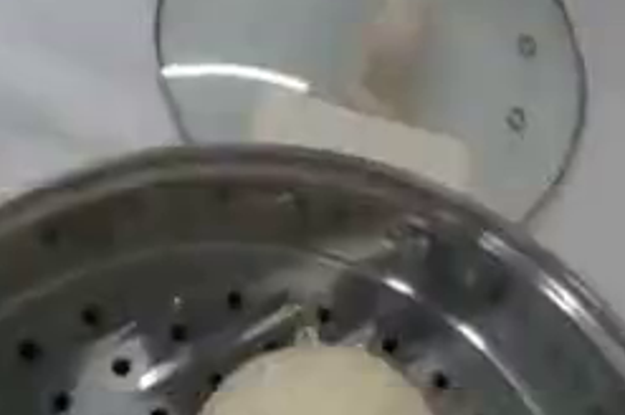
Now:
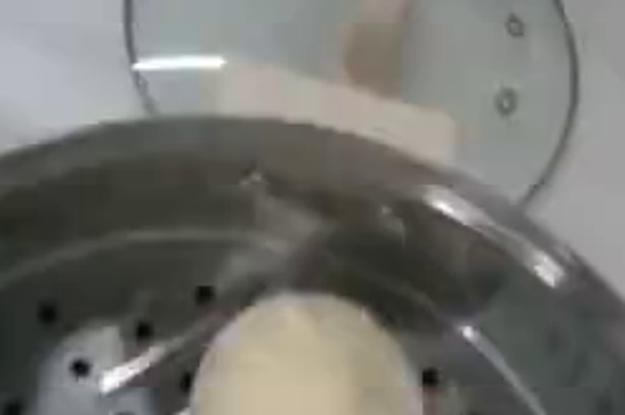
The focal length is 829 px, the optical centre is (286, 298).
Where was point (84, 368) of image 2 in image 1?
[124, 366]
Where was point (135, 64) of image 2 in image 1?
[162, 69]
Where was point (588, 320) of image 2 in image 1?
[588, 338]
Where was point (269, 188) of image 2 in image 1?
[298, 208]
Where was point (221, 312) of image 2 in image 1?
[249, 317]
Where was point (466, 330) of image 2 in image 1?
[478, 339]
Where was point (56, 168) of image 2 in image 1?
[112, 189]
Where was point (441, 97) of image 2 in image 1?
[454, 112]
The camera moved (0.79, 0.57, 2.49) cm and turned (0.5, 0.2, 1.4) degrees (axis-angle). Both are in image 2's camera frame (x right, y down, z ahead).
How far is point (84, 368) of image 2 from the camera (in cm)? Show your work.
In image 1: (124, 366)
Lens distortion: small
Corrected for the turn = (124, 366) rotated by (-0.5, -0.2, -1.4) degrees = (123, 377)
Disparity in x = 123 - 84 = 39 px
Pixels from centre = 123 - 286 = -163 px
Depth = (focal length * move right - pixels from centre * move ahead) / disparity = (829 * 0.79 - (-163) * 2.49) / 39 = (654.91 - (-405.87)) / 39 = 1060.78 / 39 = 27.2 cm
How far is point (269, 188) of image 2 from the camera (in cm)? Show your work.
In image 1: (298, 208)
Lens distortion: small
Corrected for the turn = (298, 208) rotated by (-0.5, -0.2, -1.4) degrees = (293, 215)
Disparity in y = 215 - 188 = 27 px
Pixels from centre = 215 - 298 = -83 px
Depth = (focal length * move down - pixels from centre * move ahead) / disparity = (829 * 0.57 - (-83) * 2.49) / 27 = (472.53 - (-206.67)) / 27 = 679.2 / 27 = 25.2 cm
